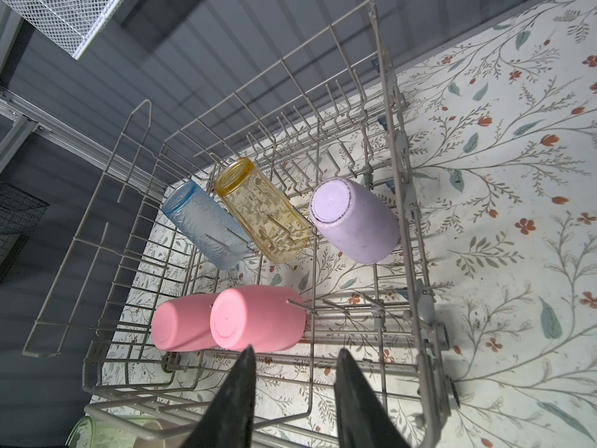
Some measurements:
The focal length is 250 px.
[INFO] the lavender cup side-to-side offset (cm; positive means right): 5.0
